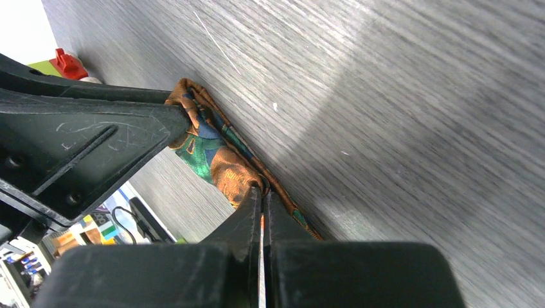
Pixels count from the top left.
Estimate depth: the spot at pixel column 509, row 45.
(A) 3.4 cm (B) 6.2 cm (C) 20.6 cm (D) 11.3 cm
(B)
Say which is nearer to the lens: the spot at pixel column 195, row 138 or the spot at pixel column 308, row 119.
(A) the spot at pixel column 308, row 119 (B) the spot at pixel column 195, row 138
(A)
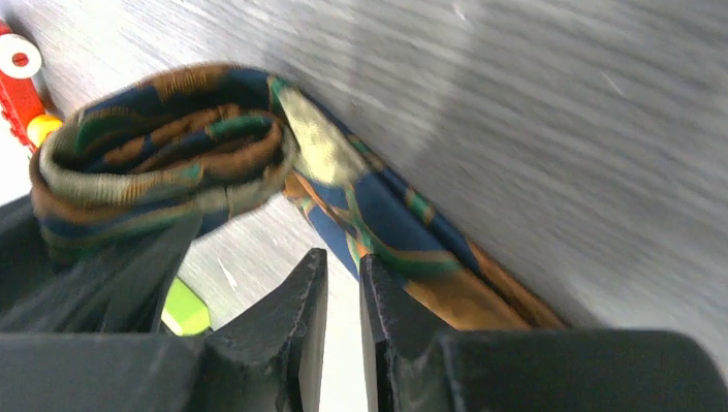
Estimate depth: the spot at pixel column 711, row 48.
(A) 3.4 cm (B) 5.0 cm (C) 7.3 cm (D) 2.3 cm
(C)
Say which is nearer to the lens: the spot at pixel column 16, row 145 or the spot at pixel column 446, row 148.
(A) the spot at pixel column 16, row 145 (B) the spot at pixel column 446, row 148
(B)
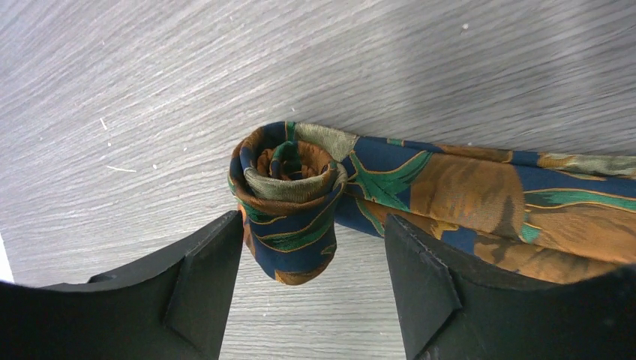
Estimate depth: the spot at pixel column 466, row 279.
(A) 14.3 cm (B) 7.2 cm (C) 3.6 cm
(B)
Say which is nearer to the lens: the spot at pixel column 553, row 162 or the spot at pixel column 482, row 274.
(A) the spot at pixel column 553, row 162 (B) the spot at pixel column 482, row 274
(B)
